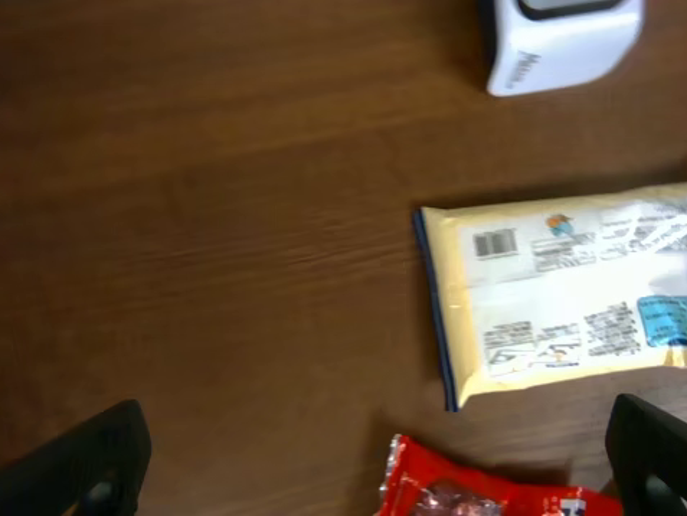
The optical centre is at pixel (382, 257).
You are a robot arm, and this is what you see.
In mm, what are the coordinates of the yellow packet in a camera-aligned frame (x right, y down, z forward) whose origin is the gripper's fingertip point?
[142, -16, 211]
